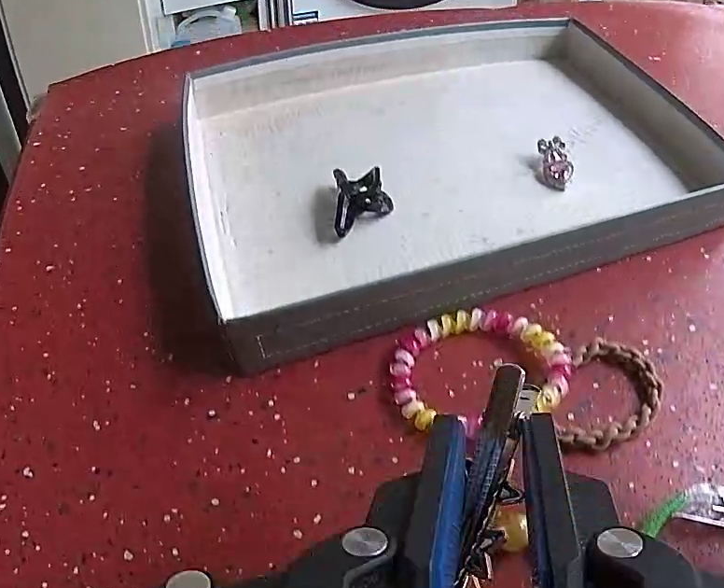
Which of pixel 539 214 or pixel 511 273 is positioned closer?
pixel 511 273

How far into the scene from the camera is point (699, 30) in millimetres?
470

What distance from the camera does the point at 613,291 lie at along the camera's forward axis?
257mm

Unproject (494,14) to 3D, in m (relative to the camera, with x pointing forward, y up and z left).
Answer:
(0.470, 0.255, -0.110)

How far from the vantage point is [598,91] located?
1.223 ft

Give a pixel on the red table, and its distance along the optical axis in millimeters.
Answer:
[117, 440], 225 millimeters

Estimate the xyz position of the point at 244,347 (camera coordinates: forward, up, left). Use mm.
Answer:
(225, -21, 47)

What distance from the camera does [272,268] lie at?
275 millimetres

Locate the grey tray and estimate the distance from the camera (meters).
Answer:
(484,288), 0.248 meters

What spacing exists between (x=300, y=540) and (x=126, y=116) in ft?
1.071

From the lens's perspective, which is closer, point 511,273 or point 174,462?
point 174,462

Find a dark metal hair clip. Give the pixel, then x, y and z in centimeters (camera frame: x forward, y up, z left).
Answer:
(501, 413), at (12.5, -2.7, -3.1)

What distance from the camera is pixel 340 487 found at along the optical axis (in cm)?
20.6

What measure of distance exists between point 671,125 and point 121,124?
378 millimetres

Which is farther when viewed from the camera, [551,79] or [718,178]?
[551,79]

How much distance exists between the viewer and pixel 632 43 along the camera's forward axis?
17.32 inches

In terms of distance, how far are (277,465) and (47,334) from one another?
0.474 feet

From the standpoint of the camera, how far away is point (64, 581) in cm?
18.5

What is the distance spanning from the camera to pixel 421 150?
0.329 m

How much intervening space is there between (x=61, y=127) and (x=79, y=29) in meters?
0.607
